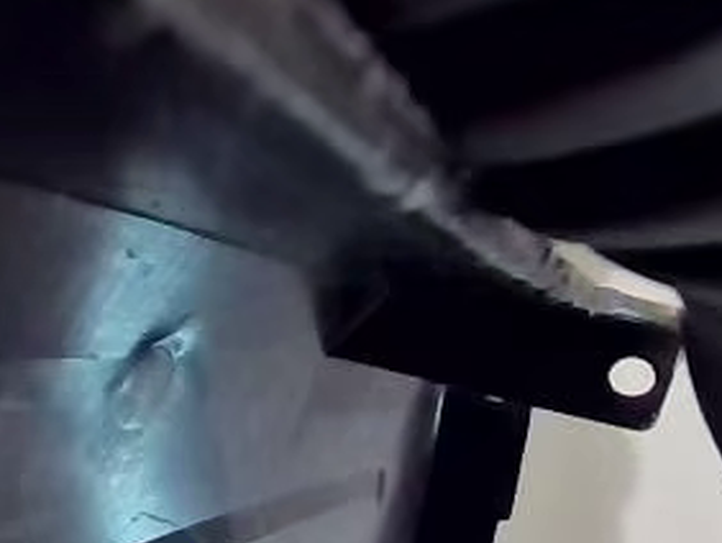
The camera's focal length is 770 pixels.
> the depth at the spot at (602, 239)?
roughly 9.0 centimeters
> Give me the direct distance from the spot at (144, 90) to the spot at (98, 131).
roughly 0.6 centimeters
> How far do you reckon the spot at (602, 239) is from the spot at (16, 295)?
roughly 6.1 centimeters
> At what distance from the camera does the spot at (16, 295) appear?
roughly 6.0 centimeters
